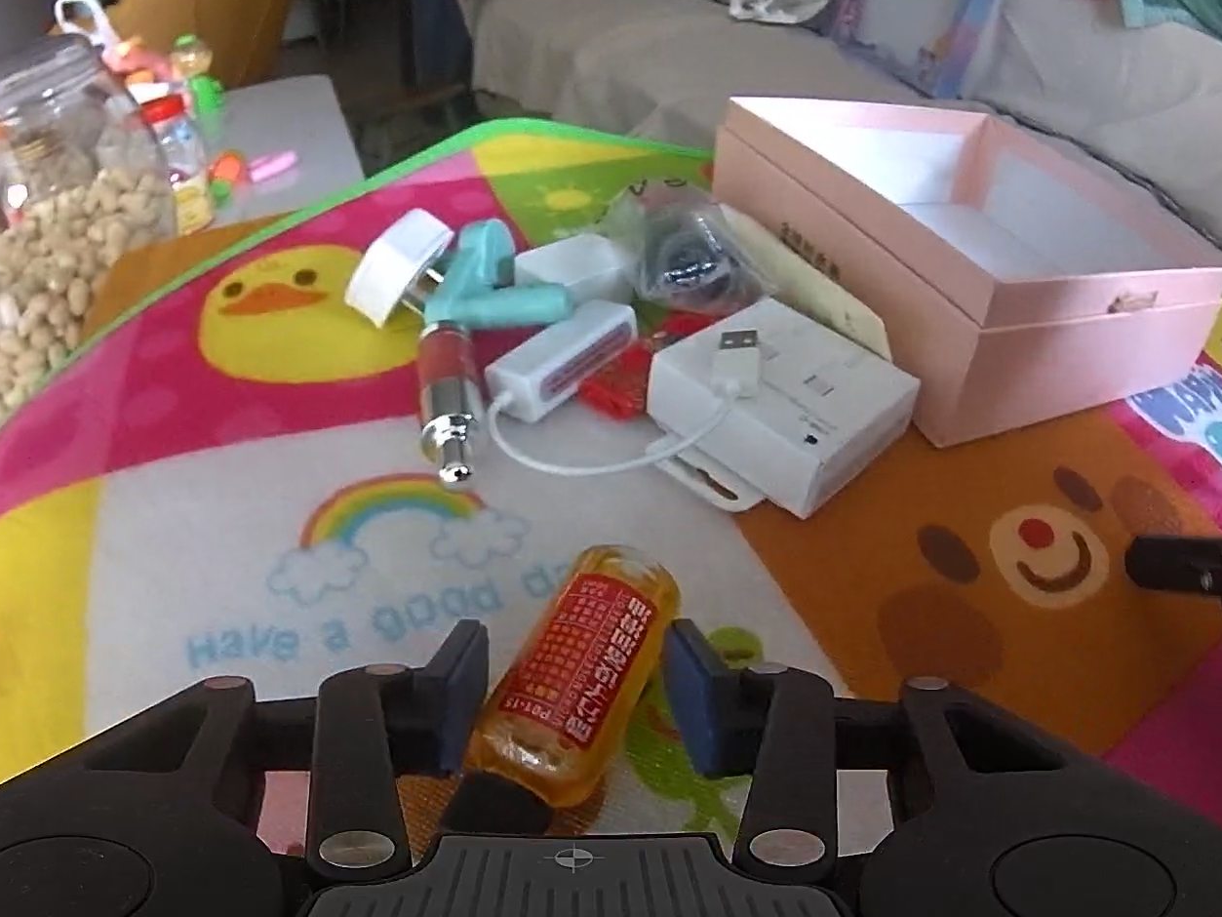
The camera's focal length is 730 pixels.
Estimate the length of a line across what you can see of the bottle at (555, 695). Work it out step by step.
True size ≈ 2.8 cm
Edges: (510, 668), (623, 736)
Size in pixels = √((623 - 510)² + (736 - 668)²) = 132 px
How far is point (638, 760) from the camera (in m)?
0.16
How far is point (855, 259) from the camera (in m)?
0.26
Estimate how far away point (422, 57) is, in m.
1.95
